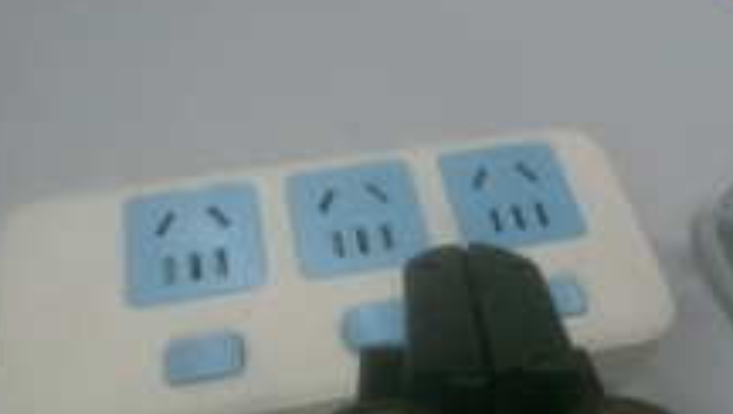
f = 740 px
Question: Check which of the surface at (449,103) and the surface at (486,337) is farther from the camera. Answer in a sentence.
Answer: Checking the surface at (449,103) against the surface at (486,337), the farther from the camera turns out to be the surface at (449,103).

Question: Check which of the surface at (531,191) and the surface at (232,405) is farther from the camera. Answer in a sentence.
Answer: Checking the surface at (531,191) against the surface at (232,405), the farther from the camera turns out to be the surface at (531,191).

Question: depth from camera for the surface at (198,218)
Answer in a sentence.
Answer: The depth of the surface at (198,218) is 7.6 inches.

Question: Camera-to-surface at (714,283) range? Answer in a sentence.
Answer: From the viewpoint of this photo, the surface at (714,283) is 7.2 inches away.

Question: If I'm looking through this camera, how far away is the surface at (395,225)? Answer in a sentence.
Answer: The camera sees the surface at (395,225) at a depth of 7.6 inches.

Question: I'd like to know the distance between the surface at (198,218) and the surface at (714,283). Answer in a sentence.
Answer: As the crow flies, the surface at (198,218) to the surface at (714,283) is 5.2 inches.

